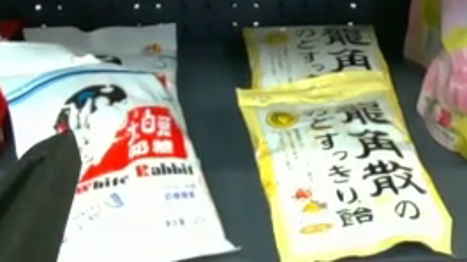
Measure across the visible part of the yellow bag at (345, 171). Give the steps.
True span ≈ 11.2 cm
Edges: (266, 191), (417, 154)
Apparent span = √((417 - 266)² + (191 - 154)²) = 155 px
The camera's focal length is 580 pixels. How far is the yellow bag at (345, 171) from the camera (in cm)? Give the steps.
Distance = focal length · true span / apparent span = 580 · 11.2 / 155 = 41.9 cm
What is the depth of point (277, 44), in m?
0.505
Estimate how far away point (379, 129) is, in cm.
42.9
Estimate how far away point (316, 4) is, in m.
0.528
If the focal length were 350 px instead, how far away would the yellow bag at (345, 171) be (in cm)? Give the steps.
Distance = focal length · true span / apparent span = 350 · 11.2 / 155 = 25.3 cm
